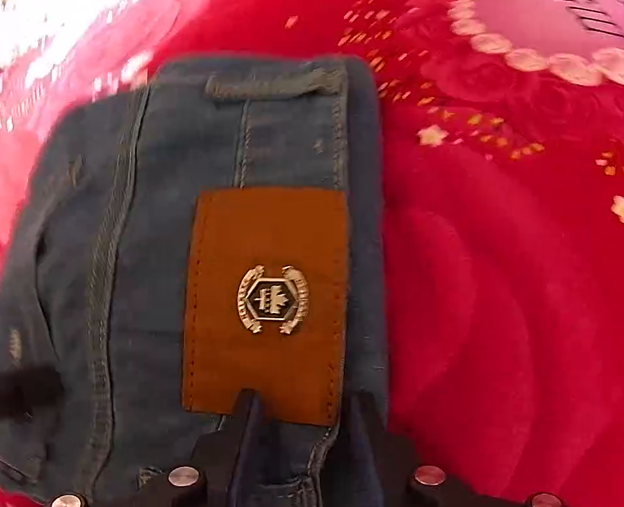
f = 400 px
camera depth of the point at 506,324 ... 12.6 cm.
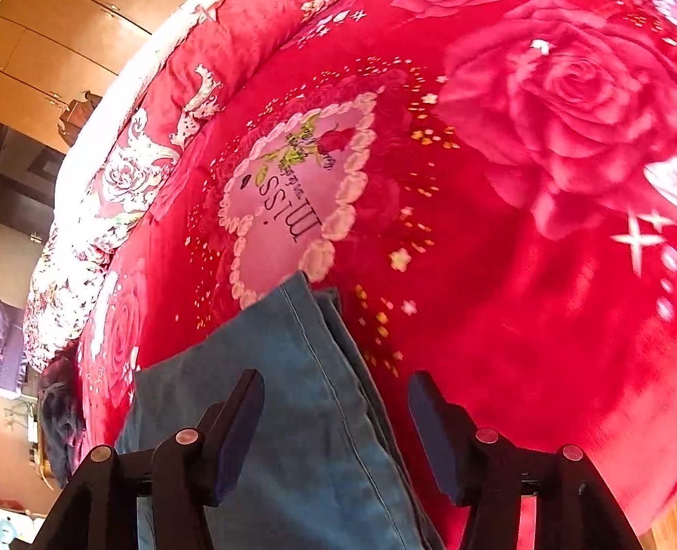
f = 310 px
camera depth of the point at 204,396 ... 21.6 cm.
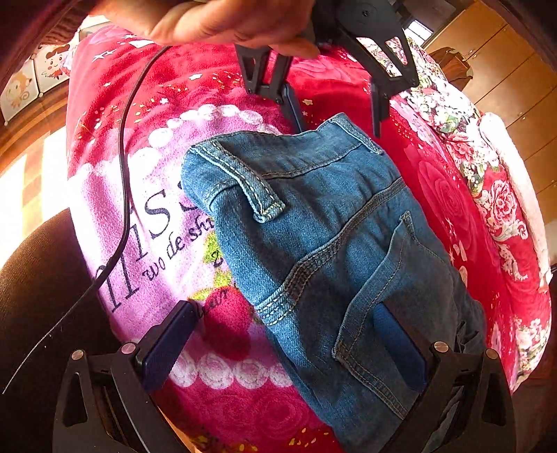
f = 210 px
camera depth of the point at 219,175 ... 9.4 cm.
